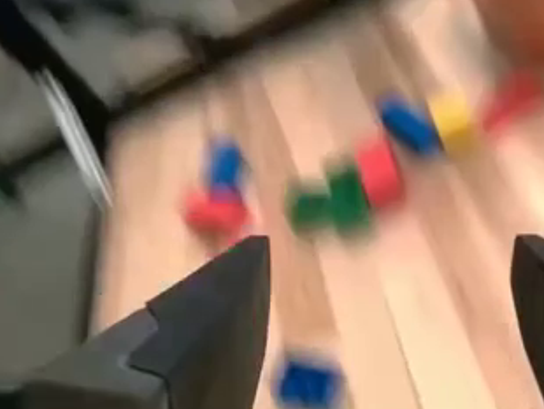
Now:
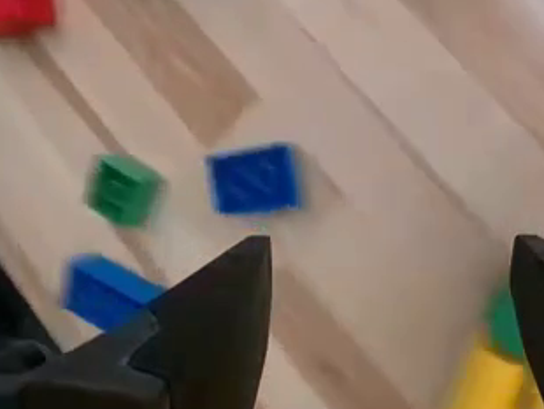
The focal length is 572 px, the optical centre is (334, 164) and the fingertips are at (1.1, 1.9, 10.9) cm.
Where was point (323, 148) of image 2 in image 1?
[362, 393]
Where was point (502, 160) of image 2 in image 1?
out of view
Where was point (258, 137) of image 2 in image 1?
[326, 363]
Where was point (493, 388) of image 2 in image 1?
out of view
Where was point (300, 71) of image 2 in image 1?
[374, 333]
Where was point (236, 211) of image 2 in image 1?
[284, 404]
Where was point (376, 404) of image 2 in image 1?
out of view
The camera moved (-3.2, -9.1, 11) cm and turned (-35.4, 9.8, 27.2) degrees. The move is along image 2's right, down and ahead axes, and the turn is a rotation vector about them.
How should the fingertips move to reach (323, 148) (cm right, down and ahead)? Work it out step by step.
In image 1: (362, 393)
Lens distortion: small
Without the rotation = (362, 393) rotated by (35.4, -9.8, -27.2) degrees = (280, 25)
Shift in y = 25 - 148 = -123 px
Pixels from centre = 25 - 164 = -139 px
Depth = (focal length × move down - pixels from centre × move ahead) / shift = (572 × (-9.1) - (-139) × 11) / (-123) = (-5205.2 - (-1529)) / (-123) = -3676.2 / (-123) = 29.9 cm
Right of the camera = (x - centre x) × depth / focal length = (323 - 334) × 29.9 / 572 = -0.6 cm
Down from the camera = (y - centre y) × depth / focal length = (148 - 164) × 29.9 / 572 = -0.8 cm
Offset = (right, down, depth) - fingertips = (-0.6, -0.8, 29.9) - (1.1, 1.9, 10.9) = (-1.7, -2.7, 19.0) cm
Between the fingers? no
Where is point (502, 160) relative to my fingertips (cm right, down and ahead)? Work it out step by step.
In image 1: out of view, so can't triangulate
Depth ≈ 26.2 cm
Right of the camera = (x - centre x) × depth / focal length = (502 - 334) × 26.2 / 572 = 7.7 cm
Down from the camera = (y - centre y) × depth / focal length = (160 - 164) × 26.2 / 572 = -0.2 cm
Offset = (right, down, depth) - fingertips = (7.7, -0.2, 26.2) - (1.1, 1.9, 10.9) = (6.6, -2.1, 15.3) cm
Between the fingers? no
